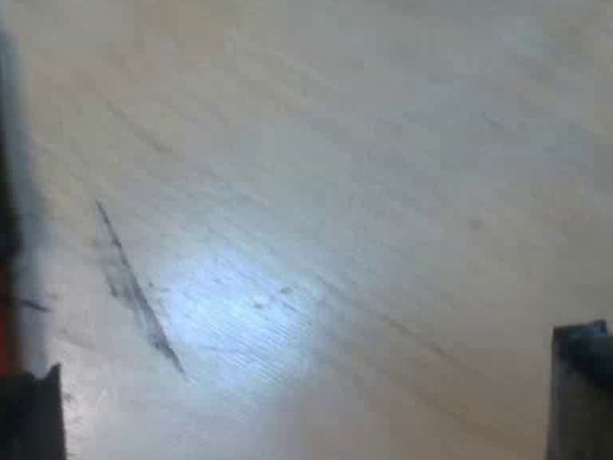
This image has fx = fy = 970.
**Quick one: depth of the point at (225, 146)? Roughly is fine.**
~14 inches.

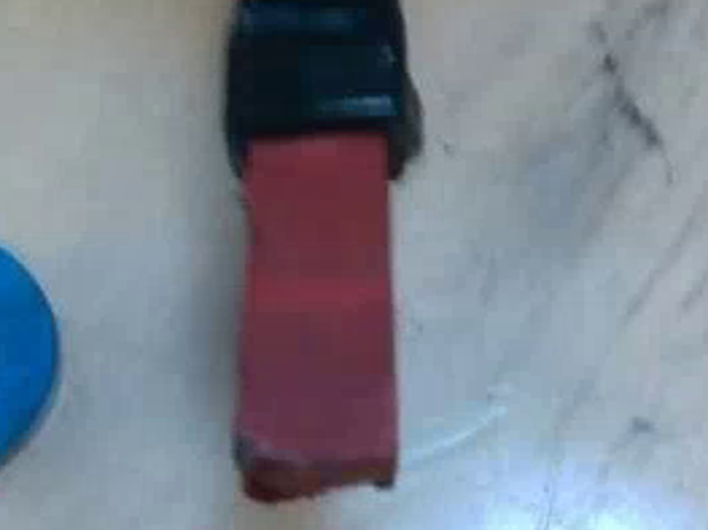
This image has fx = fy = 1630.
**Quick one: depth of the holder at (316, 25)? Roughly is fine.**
~9 inches.

